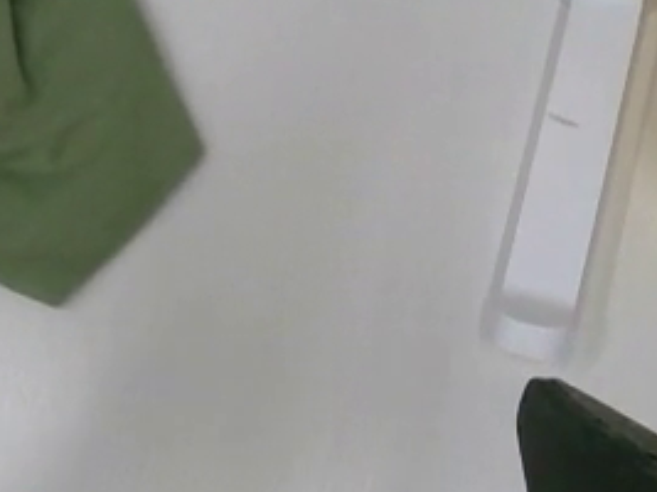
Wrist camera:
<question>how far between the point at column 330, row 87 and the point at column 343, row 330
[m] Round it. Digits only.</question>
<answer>0.11</answer>
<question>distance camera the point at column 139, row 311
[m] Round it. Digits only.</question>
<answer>0.43</answer>
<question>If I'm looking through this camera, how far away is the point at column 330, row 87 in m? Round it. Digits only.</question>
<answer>0.44</answer>
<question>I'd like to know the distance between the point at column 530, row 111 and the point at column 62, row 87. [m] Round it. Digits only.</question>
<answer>0.22</answer>
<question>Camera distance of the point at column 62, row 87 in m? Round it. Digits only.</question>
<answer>0.45</answer>
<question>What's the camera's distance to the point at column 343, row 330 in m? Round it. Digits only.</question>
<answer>0.41</answer>
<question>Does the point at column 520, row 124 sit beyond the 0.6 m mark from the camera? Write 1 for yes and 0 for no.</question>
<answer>0</answer>
